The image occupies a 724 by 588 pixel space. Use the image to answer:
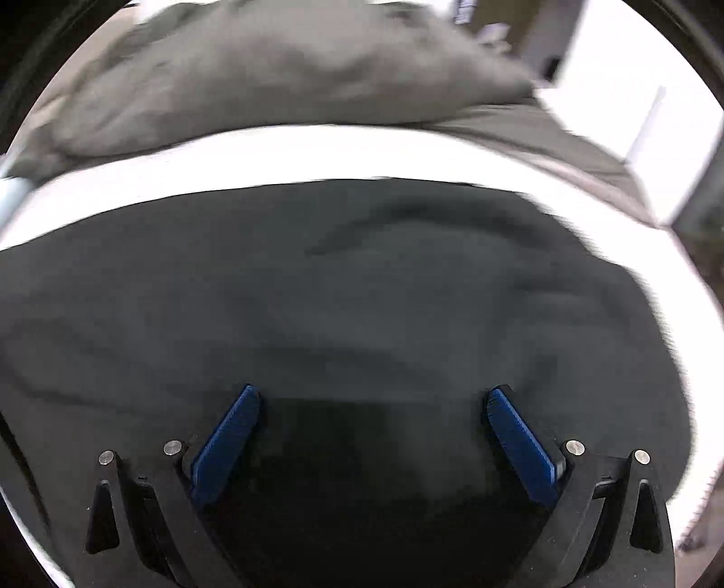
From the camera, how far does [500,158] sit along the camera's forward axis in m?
0.37

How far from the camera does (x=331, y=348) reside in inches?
5.00

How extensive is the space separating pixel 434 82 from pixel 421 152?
0.15 meters

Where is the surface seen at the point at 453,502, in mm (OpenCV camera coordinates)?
(34, 80, 91)

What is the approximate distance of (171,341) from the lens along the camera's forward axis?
11.9cm

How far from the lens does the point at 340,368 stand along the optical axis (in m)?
0.12

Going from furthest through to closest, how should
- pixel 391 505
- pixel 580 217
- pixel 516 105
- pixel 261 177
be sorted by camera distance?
pixel 516 105, pixel 580 217, pixel 261 177, pixel 391 505

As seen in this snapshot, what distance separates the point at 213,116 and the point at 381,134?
0.28 metres

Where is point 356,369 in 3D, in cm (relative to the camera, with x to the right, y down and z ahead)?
(-0.7, 2.7, 12.3)

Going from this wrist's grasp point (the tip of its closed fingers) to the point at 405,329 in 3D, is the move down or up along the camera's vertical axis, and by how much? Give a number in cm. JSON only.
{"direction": "up", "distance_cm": 2.7}

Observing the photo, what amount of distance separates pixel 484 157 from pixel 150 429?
0.48 m

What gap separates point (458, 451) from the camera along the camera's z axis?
10.5 centimetres

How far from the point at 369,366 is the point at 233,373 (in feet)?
0.21

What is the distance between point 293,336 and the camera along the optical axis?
0.13 meters

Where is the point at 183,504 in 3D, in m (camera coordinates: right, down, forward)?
(-0.047, 0.048, 0.044)

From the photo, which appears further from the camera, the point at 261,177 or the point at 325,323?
the point at 261,177

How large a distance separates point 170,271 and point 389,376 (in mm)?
148

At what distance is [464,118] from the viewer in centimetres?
38.8

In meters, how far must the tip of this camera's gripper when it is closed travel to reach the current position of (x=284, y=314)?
0.06

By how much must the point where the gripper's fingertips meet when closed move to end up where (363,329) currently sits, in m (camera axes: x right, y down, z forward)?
(-0.005, -0.027, 0.003)

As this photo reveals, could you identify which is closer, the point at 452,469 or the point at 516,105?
the point at 452,469

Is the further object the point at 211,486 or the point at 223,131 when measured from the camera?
the point at 223,131

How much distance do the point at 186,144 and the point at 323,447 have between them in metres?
0.48

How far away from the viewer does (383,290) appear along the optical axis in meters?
0.14

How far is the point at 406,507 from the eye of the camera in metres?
0.09

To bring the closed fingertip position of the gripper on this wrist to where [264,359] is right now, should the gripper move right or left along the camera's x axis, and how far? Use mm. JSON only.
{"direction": "left", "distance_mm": 51}

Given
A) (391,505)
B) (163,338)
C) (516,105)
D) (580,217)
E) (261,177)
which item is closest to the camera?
(391,505)
